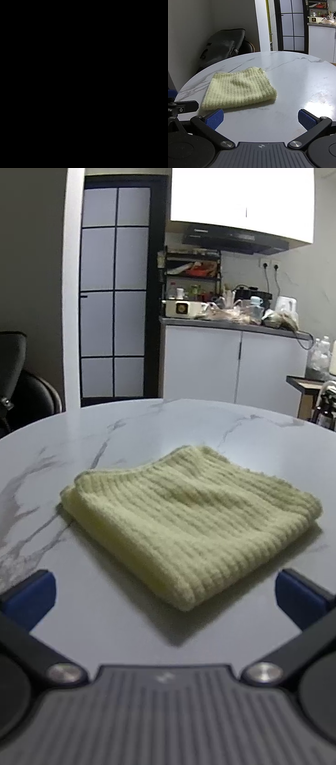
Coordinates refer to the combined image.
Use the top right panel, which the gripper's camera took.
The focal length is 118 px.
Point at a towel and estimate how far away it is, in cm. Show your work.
Location: (239, 89)
Edges: (205, 93), (270, 82)
Apparent span = sqrt((270 - 205)**2 + (93 - 82)**2) = 66 px
Real span ~ 16.5 cm
Distance = focal length * real span / apparent span = 118 * 16.5 / 66 = 29.5 cm
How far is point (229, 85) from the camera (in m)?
0.316
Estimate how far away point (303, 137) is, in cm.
6.1
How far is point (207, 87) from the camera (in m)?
0.341
